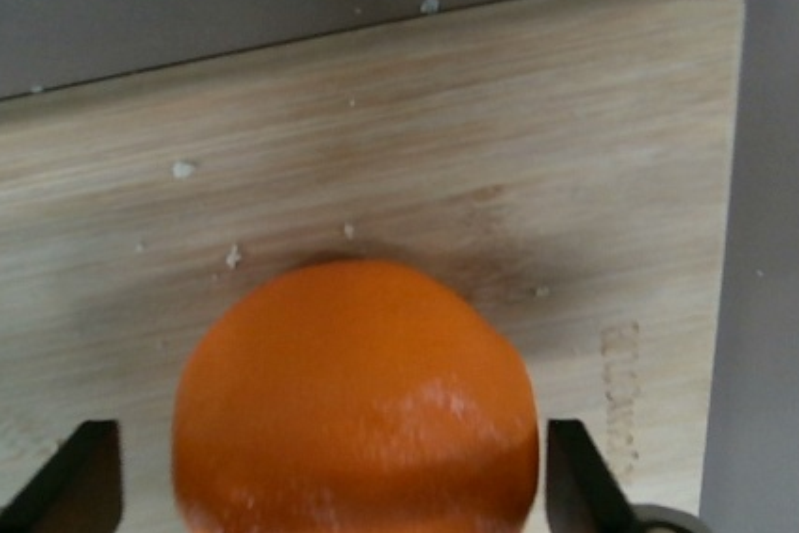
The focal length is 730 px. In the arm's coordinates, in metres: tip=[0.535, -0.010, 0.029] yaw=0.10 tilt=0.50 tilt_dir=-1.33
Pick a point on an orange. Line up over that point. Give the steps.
Orange: at (357, 424)
Spot straight below the gripper: (331, 328)
Error right in the image: about 0.005 m
Error up in the image: about 0.038 m (measured parallel to the ground, though from here the point appears below the landing spot)
Image right, in the arm's axes = (cos(yaw), sin(yaw)) = (cos(0.10), sin(0.10)) = (0.995, 0.100)
Image up, in the arm's axes = (-sin(yaw), cos(yaw)) = (-0.100, 0.995)
Move = error right * image right + error up * image up = 0.005 * (0.995, 0.100) + 0.038 * (-0.100, 0.995) = (0.001, 0.038) m
Goal = tip + move = (0.535, -0.010) + (0.001, 0.038) = (0.536, 0.028) m
Length of the move = sqrt(0.001^2 + 0.038^2) = 0.038 m
Lined up before the move (within 0.02 m)? 0.038 >= 0.02, so no
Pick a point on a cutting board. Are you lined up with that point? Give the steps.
Cutting board: at (338, 189)
Spot straight below the gripper: (331, 328)
Error right in the image: about 0.004 m
Error up in the image: about 0.054 m
Image right, in the arm's axes = (cos(yaw), sin(yaw)) = (cos(0.10), sin(0.10)) = (0.995, 0.100)
Image up, in the arm's axes = (-sin(yaw), cos(yaw)) = (-0.100, 0.995)
Move = error right * image right + error up * image up = 0.004 * (0.995, 0.100) + 0.054 * (-0.100, 0.995) = (-0.001, 0.054) m
Goal = tip + move = (0.535, -0.010) + (-0.001, 0.054) = (0.534, 0.044) m
Length of the move = sqrt((-0.001)^2 + 0.054^2) = 0.054 m
Lined up (within 0.02 m)? 0.054 >= 0.02, so no
